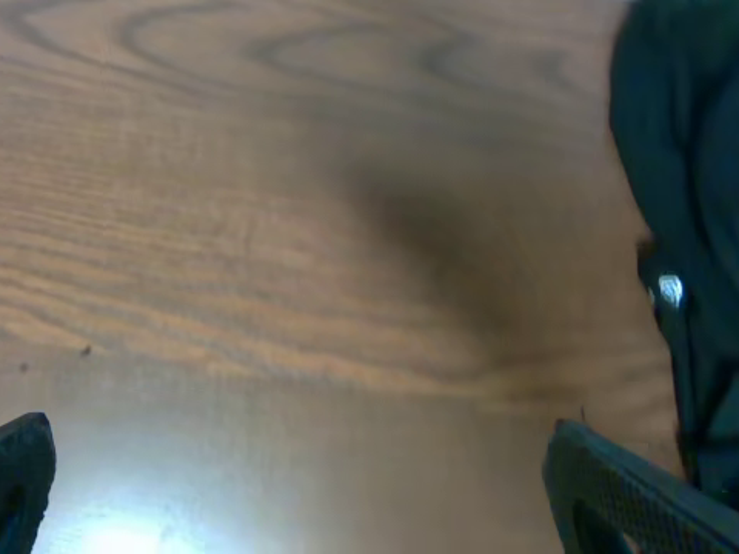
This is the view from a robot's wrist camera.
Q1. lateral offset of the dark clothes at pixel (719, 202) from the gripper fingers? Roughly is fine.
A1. Estimate: 270 mm to the right.

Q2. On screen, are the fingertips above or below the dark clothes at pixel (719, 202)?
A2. In the photo, the fingertips are below the dark clothes at pixel (719, 202).

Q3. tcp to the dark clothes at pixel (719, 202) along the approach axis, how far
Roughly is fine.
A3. 240 mm ahead.

